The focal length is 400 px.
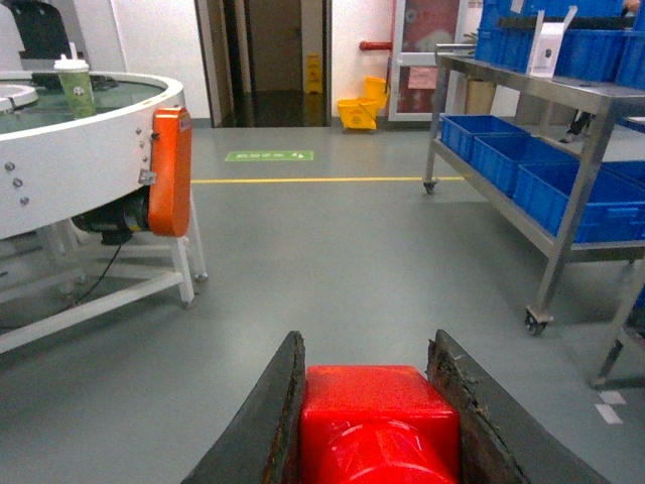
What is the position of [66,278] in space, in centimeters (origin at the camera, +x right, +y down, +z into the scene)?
(-110.1, 11.5, 170.8)

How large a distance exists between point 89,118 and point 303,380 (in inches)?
52.74

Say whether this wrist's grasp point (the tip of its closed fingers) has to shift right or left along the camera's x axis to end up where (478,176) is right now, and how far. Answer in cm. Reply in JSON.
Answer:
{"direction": "right", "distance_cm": 75.1}

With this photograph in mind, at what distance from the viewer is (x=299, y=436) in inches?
3.17

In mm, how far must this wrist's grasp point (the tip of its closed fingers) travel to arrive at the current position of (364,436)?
28

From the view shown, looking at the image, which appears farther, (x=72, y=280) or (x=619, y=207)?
(x=72, y=280)

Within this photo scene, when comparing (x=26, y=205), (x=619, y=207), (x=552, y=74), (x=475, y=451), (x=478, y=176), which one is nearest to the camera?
(x=475, y=451)

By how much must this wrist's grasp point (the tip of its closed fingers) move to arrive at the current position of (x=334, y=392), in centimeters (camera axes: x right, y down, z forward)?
(-0.8, 0.7, -1.5)

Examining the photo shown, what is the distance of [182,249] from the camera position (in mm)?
1652

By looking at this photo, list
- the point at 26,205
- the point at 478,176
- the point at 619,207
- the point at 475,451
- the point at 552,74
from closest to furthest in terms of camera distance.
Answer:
the point at 475,451
the point at 26,205
the point at 619,207
the point at 552,74
the point at 478,176

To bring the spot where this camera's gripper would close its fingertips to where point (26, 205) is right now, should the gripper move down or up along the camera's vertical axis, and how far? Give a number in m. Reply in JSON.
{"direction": "up", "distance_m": 0.142}

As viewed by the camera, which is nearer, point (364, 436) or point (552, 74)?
point (364, 436)

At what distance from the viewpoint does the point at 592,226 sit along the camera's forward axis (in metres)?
1.416

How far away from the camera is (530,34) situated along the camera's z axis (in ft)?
5.801

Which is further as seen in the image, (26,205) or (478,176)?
(478,176)

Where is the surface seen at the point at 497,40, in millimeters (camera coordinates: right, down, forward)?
(879, -1093, 2090)

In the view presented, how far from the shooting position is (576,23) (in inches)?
63.33

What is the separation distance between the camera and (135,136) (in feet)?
4.208

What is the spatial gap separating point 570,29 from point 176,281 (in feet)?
6.230

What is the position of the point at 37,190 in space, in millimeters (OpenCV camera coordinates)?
(-751, -160, 1052)

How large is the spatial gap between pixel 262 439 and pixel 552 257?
1614 mm

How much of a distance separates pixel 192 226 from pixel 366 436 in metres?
1.822

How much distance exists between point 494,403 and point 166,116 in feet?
4.854

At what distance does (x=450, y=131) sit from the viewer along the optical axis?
2438 mm

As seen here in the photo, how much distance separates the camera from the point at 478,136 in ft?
7.044

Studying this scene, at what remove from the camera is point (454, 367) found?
0.079 metres
